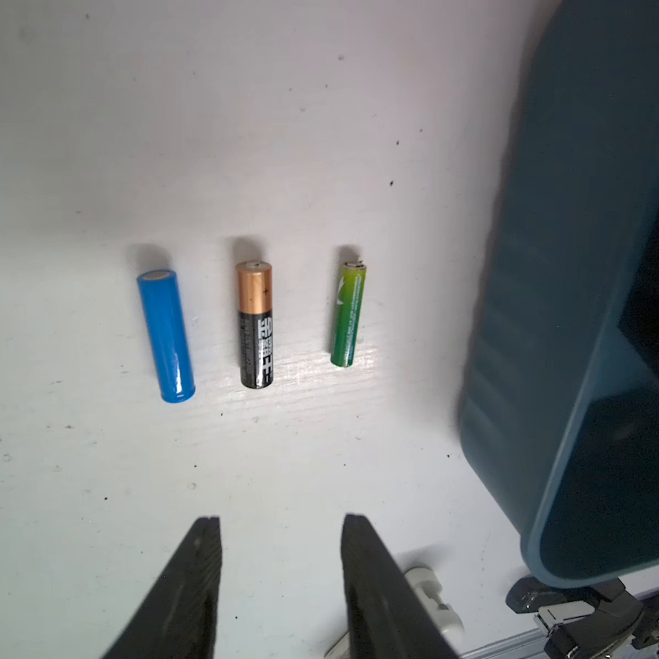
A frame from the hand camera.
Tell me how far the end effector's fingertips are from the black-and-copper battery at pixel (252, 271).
80 millimeters.
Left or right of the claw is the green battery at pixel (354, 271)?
Right.
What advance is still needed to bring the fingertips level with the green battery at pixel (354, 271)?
76 millimeters.
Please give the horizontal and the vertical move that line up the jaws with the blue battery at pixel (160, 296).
Left by 44 millimeters / up by 38 millimeters.
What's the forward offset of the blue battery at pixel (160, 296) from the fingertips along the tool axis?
57 millimeters.
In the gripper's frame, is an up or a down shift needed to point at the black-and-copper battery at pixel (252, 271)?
Up.
